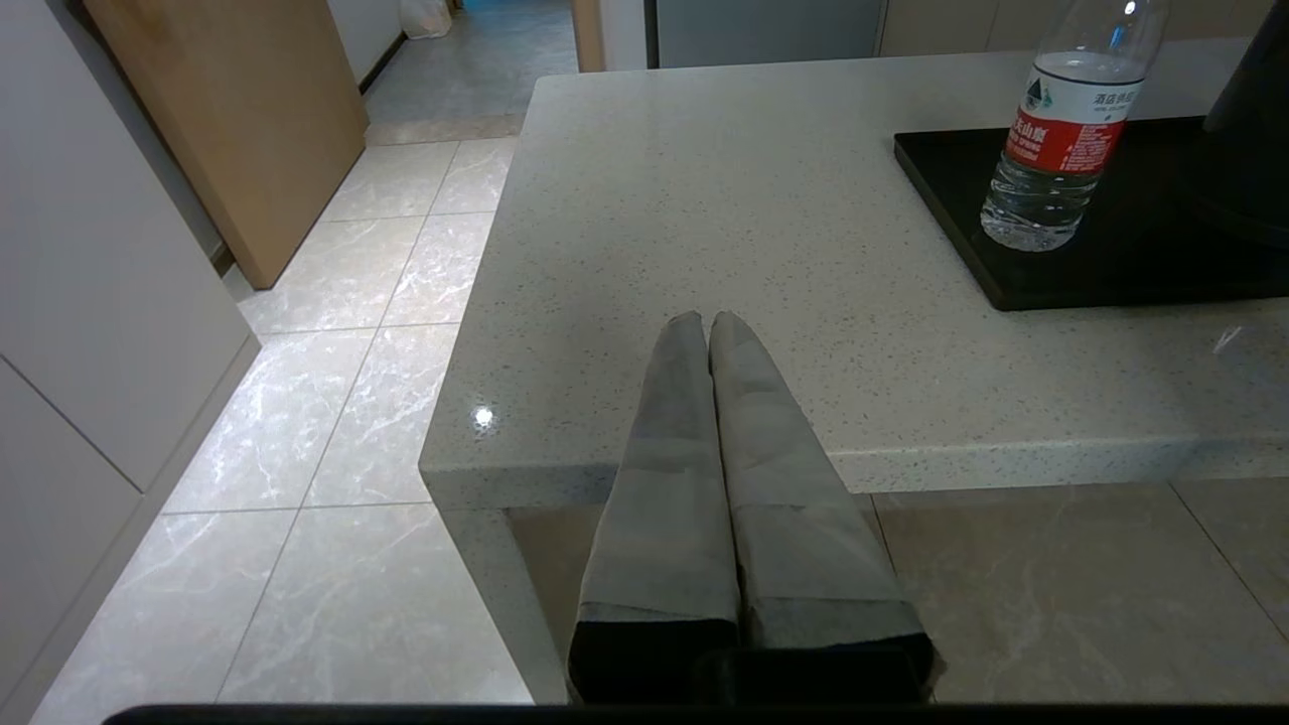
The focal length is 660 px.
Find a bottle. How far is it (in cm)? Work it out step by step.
Location: (1099, 48)
Opposite edges: (1023, 94), (1116, 137)
Size in pixels = √((1116 − 1023)² + (137 − 94)²) = 102 px
Physical size ≈ 6.5 cm
Distance from the camera = focal length × physical size ÷ size in pixels = 660 × 6.5 ÷ 102 = 42.1 cm
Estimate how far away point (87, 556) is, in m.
1.248
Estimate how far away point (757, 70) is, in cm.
79.4
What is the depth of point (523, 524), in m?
0.417
